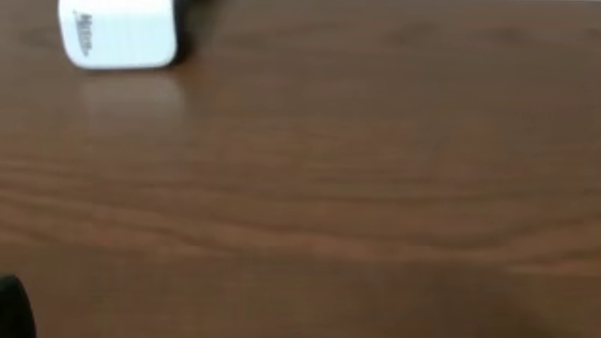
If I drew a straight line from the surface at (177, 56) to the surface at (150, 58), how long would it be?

1.2 inches

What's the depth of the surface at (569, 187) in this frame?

14.2 inches

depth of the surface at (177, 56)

20.0 inches

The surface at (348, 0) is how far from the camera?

22.9 inches

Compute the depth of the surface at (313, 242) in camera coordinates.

13.3 inches

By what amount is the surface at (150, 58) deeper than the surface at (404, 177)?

4.3 inches

